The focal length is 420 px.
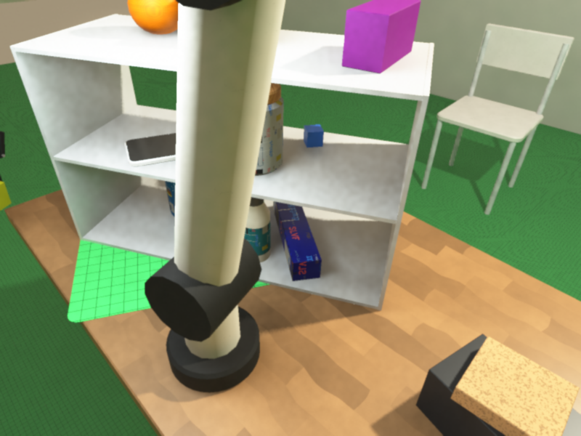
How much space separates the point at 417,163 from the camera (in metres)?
2.723

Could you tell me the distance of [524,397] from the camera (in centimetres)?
38.9

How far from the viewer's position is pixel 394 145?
656 mm

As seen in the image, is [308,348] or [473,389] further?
[308,348]

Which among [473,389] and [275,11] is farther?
[473,389]

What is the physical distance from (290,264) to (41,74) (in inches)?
16.96

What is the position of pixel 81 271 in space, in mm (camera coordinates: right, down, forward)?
(-321, 82, 640)

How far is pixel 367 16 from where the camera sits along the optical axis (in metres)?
0.433

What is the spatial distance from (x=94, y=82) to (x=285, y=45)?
12.71 inches

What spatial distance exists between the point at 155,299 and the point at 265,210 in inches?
9.09

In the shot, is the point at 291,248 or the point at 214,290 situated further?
the point at 291,248

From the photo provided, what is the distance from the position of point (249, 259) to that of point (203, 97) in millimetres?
214

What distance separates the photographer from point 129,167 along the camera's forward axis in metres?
0.585

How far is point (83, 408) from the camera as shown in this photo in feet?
4.457

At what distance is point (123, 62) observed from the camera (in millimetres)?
482

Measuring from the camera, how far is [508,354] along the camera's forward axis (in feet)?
1.402

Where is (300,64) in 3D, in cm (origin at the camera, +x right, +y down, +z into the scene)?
(1.1, -17.7, 48.1)

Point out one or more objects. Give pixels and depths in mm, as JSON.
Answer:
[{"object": "box", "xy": [515, 393], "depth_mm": 392}, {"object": "block", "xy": [379, 33], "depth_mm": 436}]
